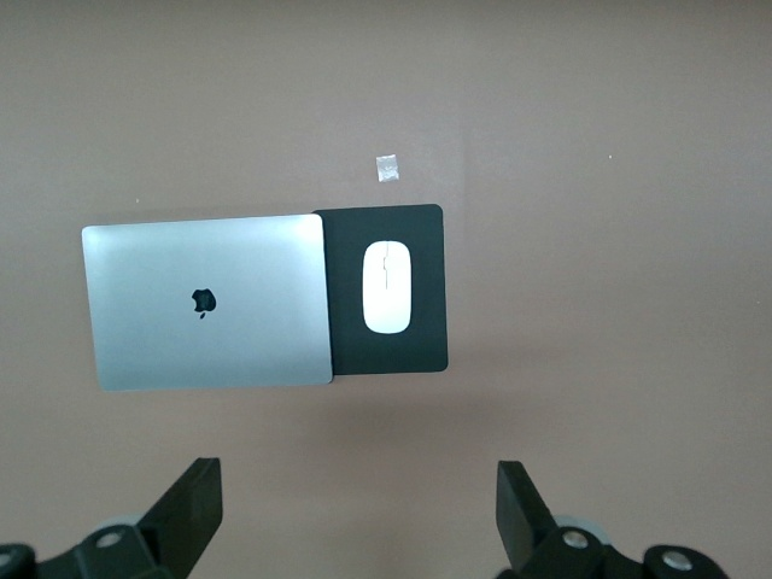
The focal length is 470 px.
Q1. my fingertips and the mouse, less than 60cm apart? Answer yes or no.
A1. Yes

